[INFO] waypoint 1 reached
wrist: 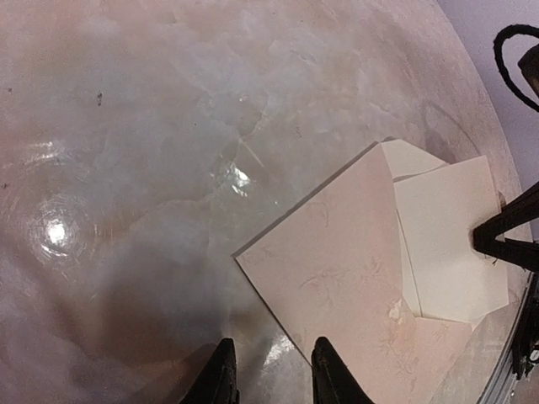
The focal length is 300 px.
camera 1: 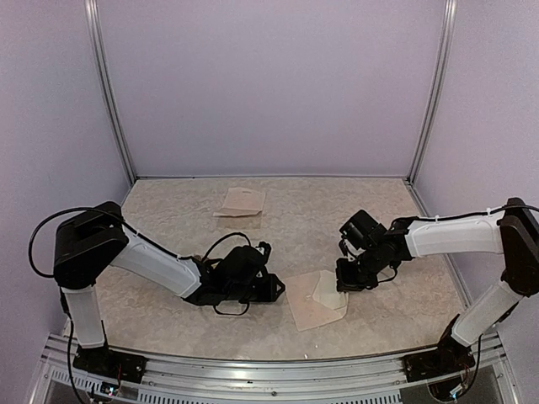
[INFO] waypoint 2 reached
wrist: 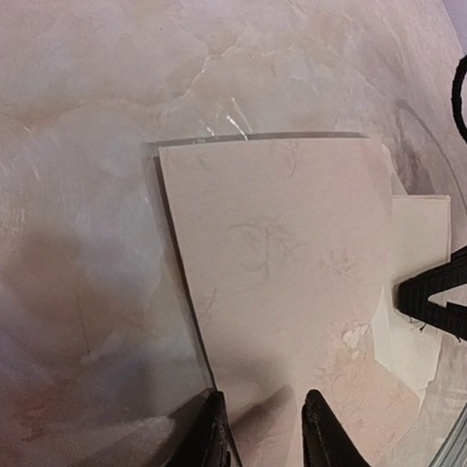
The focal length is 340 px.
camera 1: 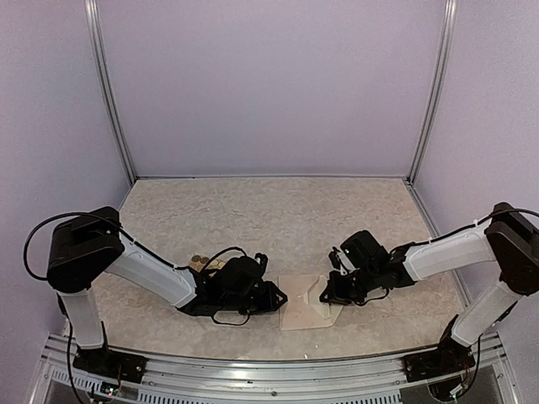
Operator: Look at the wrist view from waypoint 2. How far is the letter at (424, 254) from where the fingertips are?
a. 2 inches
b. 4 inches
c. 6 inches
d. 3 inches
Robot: b
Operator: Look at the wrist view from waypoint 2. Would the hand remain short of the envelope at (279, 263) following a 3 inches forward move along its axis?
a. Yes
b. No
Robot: b
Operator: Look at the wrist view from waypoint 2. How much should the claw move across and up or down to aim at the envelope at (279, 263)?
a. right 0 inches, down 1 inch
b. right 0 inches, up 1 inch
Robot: b
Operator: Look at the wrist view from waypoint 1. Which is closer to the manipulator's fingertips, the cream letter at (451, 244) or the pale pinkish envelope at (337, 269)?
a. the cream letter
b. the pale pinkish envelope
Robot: b
